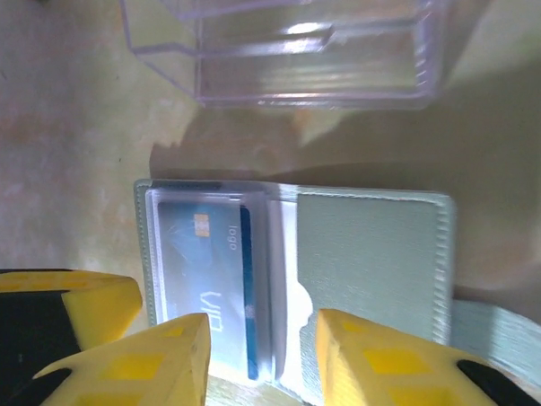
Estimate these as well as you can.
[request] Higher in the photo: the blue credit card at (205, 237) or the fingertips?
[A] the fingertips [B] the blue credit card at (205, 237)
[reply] B
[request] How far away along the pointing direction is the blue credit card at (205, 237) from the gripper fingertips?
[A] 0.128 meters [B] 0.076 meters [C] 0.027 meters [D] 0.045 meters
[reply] B
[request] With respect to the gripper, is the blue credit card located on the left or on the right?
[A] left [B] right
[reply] A
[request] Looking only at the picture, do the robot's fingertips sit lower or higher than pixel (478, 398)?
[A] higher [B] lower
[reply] A
